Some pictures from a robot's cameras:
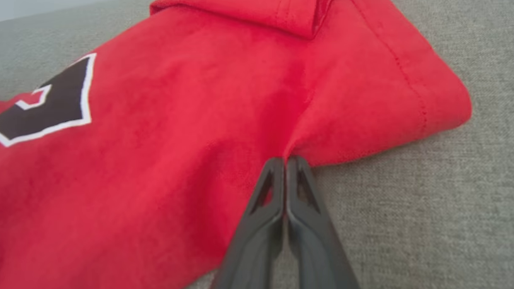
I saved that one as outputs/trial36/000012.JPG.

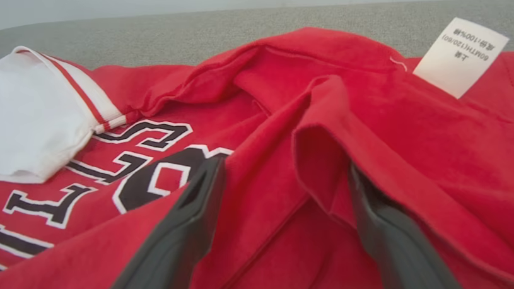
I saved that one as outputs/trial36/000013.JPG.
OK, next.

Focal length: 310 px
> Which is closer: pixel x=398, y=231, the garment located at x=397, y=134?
I'd say pixel x=398, y=231.
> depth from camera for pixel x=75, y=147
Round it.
That's 18 cm.
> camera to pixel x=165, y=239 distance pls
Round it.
The depth is 8 cm.
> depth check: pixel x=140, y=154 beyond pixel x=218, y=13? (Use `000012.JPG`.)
no
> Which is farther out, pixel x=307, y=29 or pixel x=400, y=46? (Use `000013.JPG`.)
Pixel x=400, y=46, it's more distant.
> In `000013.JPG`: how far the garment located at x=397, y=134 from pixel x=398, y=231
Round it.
I'd say 7 cm.
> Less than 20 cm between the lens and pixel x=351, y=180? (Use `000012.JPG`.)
yes
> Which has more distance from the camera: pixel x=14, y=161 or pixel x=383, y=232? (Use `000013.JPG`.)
Pixel x=14, y=161 sits farther back.
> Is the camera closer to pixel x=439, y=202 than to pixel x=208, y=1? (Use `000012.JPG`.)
yes
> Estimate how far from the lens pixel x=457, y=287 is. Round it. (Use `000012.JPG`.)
Approximately 9 cm.
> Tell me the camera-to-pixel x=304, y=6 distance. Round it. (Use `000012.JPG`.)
I'd estimate 16 cm.
